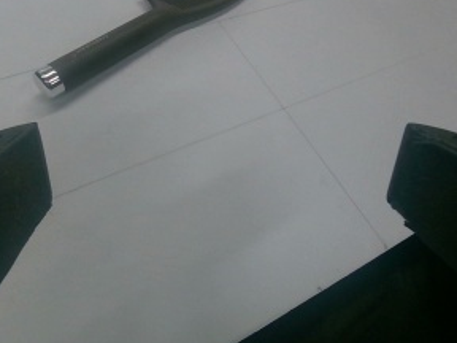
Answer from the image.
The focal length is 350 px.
<question>How wide should I open the fingers to get around the handle?</question>
<answer>1.9 cm</answer>
